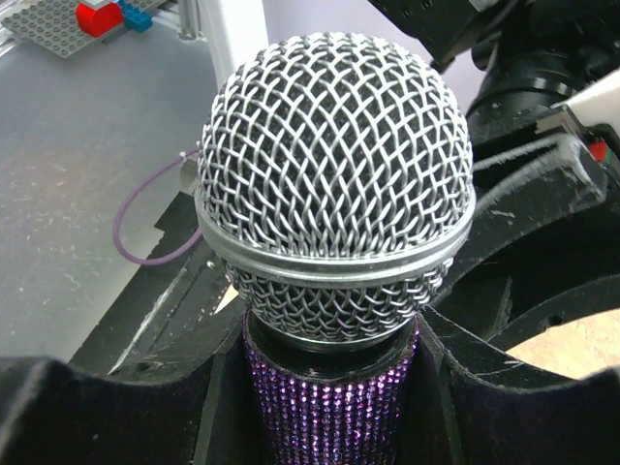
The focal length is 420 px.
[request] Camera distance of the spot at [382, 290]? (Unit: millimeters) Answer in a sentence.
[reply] From where the picture was taken, the spot at [382, 290] is about 71 millimeters away.
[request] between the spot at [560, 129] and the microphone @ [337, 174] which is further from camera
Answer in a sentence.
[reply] Between the spot at [560, 129] and the microphone @ [337, 174], the greater distance from the camera belongs to the spot at [560, 129].
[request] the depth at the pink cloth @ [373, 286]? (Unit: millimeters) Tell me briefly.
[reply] No pink cloth in view, so I can't say.
